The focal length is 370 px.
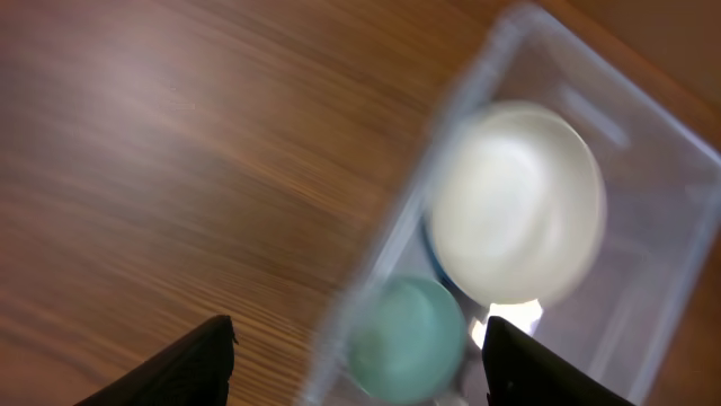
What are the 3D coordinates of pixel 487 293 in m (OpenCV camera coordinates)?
(0.137, 0.098, 0.399)

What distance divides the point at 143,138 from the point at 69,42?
110mm

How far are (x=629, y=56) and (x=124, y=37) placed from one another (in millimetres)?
608

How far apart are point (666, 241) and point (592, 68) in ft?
0.843

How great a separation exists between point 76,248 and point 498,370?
39.2 cm

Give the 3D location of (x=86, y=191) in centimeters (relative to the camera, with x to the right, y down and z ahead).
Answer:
(-26.0, -1.2, 34.2)

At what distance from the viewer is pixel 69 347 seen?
1.100 ft

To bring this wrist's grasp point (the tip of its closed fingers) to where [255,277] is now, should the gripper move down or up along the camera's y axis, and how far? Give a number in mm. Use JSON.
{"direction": "down", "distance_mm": 42}

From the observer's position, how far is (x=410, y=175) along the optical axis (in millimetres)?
414

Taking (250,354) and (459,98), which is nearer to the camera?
(250,354)

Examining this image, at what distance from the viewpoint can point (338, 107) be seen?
0.398 m

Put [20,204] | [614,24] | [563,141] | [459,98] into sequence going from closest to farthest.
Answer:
[20,204] → [563,141] → [459,98] → [614,24]

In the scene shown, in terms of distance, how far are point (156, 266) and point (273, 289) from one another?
115mm

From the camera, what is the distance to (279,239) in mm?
380

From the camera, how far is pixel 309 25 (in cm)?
39.3

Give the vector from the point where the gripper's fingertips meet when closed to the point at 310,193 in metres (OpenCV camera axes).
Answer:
(-0.053, -0.045, 0.293)

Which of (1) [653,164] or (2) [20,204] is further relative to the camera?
(1) [653,164]

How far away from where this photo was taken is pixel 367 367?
39.7 centimetres

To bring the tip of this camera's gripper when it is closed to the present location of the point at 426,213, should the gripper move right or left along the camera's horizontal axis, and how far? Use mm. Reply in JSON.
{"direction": "right", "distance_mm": 75}

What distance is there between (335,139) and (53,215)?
0.906ft

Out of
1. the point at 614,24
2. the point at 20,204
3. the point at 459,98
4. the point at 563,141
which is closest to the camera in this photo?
the point at 20,204

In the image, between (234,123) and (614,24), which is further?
(614,24)

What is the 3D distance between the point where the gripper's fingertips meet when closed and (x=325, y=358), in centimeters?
32.2

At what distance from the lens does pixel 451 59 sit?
0.429 m

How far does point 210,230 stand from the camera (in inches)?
14.39

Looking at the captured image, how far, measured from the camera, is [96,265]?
34.2cm

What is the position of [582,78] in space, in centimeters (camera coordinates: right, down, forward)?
(28.7, -16.3, 47.0)
